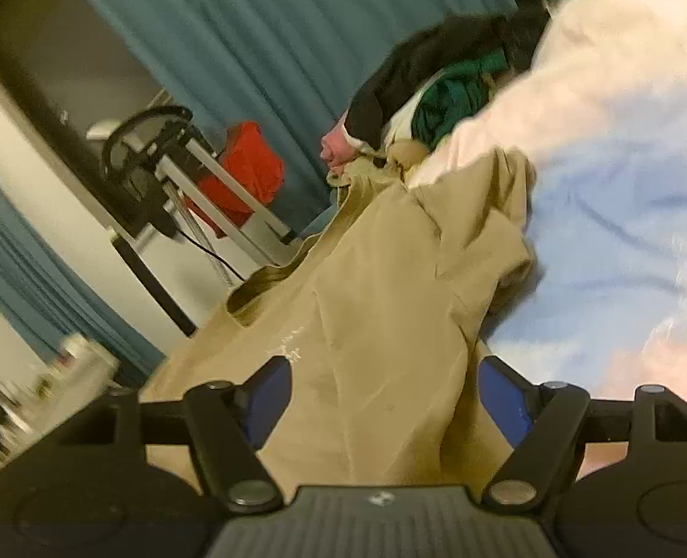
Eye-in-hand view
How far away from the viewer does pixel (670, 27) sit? Roughly 287 mm
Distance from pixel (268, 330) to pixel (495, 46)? Roughly 938 mm
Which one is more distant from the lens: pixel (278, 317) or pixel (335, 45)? Pixel (335, 45)
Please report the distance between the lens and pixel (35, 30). Roughly 1438 mm
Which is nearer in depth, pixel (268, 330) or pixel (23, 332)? Pixel (268, 330)
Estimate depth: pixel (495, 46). Roughly 967 mm
